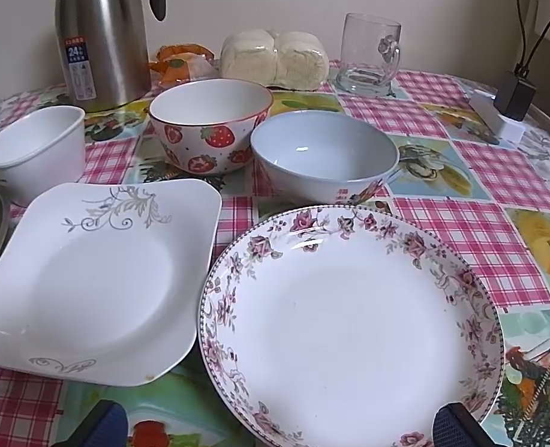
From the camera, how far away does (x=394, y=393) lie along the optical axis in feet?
0.593

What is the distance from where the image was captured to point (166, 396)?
180 mm

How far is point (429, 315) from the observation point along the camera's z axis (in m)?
0.221

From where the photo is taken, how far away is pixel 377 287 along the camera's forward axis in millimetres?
238

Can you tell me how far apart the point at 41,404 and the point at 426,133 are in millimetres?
469

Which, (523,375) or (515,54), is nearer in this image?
(523,375)

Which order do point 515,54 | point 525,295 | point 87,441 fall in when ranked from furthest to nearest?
point 515,54, point 525,295, point 87,441

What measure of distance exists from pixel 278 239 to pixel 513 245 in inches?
8.58

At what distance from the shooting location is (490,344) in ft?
0.607

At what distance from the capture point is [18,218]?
296 mm

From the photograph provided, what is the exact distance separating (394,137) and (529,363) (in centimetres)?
28.8

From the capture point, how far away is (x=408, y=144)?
15.75 inches

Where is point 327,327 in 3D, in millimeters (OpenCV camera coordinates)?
(31, 62, 213)

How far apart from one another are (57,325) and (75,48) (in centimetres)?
38.2

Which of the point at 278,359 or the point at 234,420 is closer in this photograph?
the point at 234,420

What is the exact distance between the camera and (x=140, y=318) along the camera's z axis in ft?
0.697

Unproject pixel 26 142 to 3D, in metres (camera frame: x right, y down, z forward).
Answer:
(-0.270, -0.103, 0.336)

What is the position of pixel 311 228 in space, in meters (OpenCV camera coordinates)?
(0.025, 0.004, 0.258)

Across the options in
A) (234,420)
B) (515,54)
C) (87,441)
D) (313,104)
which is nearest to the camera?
(87,441)

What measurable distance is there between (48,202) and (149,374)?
0.622 feet

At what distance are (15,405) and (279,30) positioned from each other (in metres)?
0.665

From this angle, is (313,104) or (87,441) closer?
(87,441)

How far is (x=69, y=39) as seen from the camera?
1.291 ft
